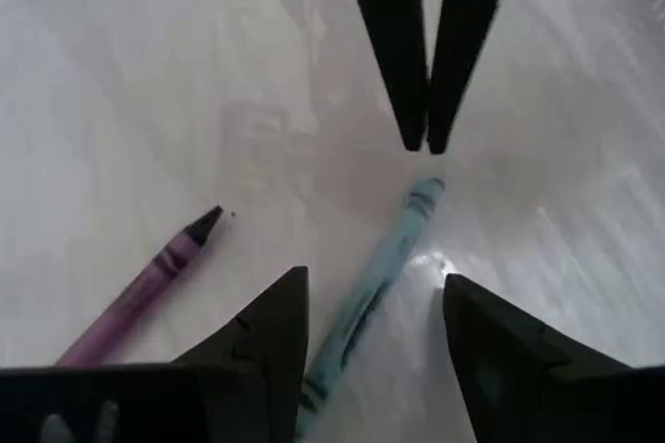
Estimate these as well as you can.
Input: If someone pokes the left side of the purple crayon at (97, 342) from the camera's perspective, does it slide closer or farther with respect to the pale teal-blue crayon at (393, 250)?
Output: closer
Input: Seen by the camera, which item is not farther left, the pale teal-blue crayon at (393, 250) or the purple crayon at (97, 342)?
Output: the pale teal-blue crayon
